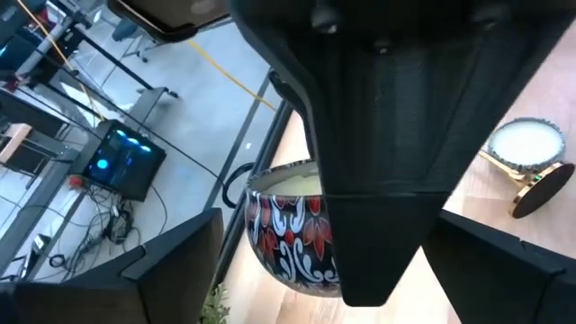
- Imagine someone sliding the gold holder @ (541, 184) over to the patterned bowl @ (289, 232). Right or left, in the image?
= left
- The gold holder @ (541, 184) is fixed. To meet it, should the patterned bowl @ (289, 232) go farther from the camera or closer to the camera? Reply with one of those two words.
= farther
